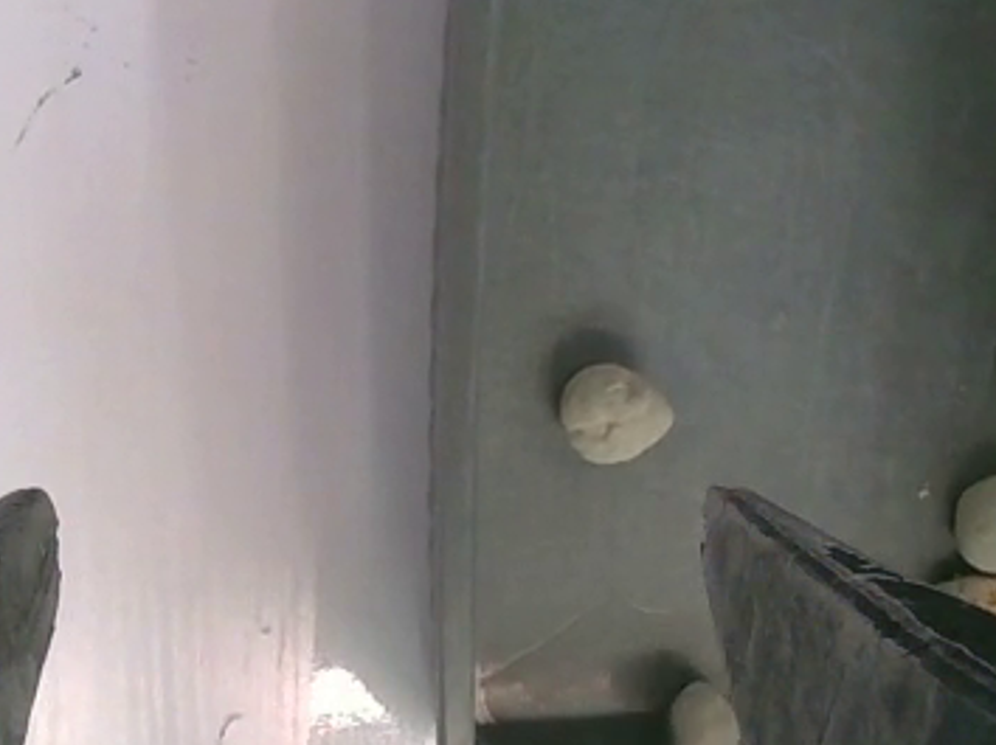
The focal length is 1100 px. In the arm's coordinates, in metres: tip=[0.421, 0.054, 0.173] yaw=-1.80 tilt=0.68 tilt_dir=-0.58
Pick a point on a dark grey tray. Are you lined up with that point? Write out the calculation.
Dark grey tray: pixel (870, 21)
Spot straight below the gripper: (227, 317)
Error right in the picture ≈ 0.194 m
Error up in the picture ≈ 0.079 m
Picture right, in the arm's axes = (cos(yaw), sin(yaw)) = (cos(-1.80), sin(-1.80)) = (-0.227, -0.974)
Picture up, in the arm's axes = (-sin(yaw), cos(yaw)) = (0.974, -0.227)
Move = error right · picture right + error up · picture up = 0.194 · (-0.227, -0.974) + 0.079 · (0.974, -0.227) = (0.033, -0.207) m
New position = tip + move = (0.421, 0.054) + (0.033, -0.207) = (0.454, -0.153) m
Distance to move = √(0.033² + (-0.207)²) = 0.210 m
Lined up (within 0.02 m)? 0.210 ≥ 0.02, so no
